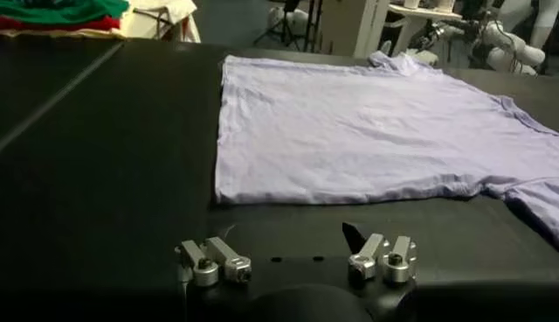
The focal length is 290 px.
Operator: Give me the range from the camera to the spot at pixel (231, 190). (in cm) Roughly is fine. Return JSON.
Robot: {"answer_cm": 28}
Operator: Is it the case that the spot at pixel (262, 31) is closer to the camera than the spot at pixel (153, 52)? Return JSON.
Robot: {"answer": false}
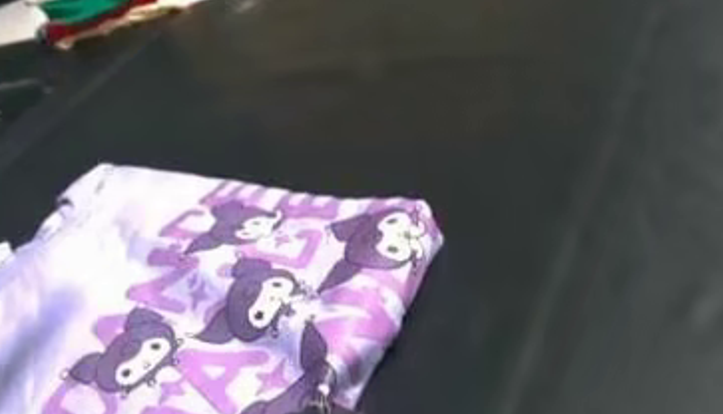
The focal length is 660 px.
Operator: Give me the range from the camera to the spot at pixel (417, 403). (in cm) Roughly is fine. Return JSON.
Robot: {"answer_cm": 24}
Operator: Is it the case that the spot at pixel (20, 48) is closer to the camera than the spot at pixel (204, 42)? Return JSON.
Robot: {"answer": false}
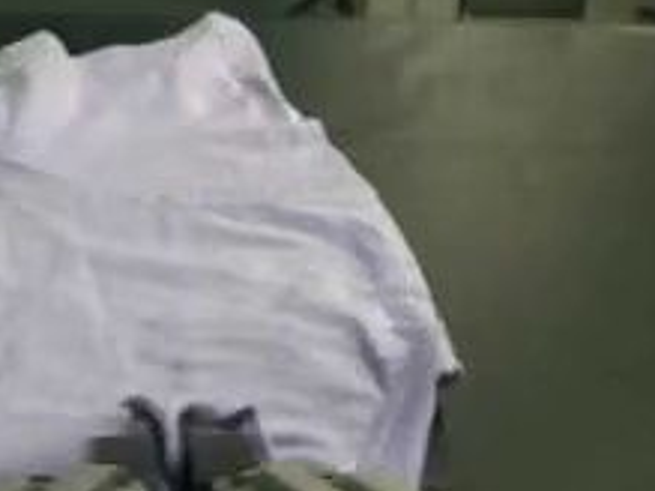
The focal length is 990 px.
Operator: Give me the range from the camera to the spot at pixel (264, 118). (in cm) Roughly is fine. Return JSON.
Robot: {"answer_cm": 45}
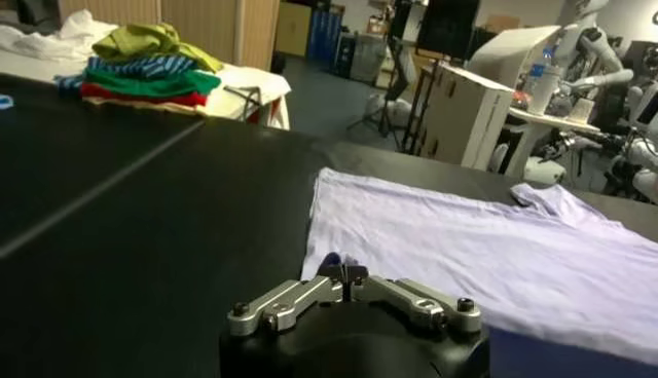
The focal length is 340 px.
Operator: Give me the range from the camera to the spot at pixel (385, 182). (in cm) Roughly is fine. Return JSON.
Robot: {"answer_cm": 54}
